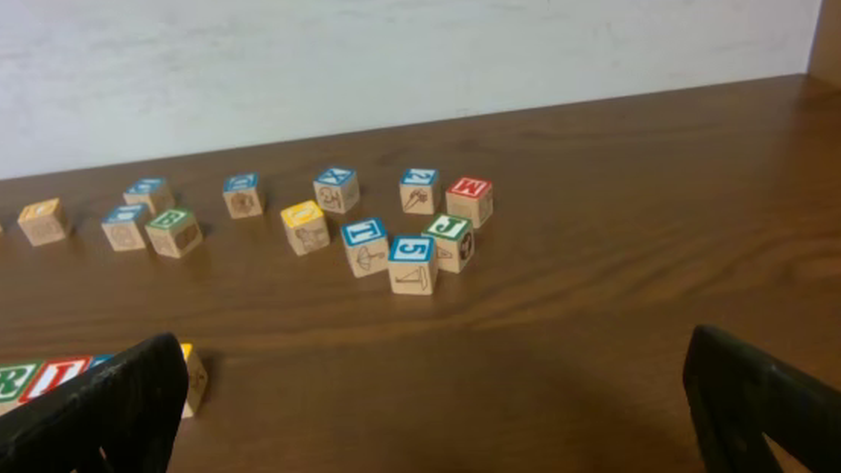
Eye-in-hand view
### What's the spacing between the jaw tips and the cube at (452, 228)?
I estimate 275 millimeters.

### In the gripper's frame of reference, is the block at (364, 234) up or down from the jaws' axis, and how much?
It's 109 millimeters down in the gripper's frame.

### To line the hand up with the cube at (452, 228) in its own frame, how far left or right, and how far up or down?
Shift 18 millimeters right and 103 millimeters down.

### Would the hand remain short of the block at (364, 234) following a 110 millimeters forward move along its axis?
yes

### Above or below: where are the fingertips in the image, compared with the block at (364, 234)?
The fingertips appear below the block at (364, 234) in the image.

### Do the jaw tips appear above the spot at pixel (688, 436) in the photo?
Yes.

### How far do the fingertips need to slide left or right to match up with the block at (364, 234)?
Estimate: 48 millimeters left.

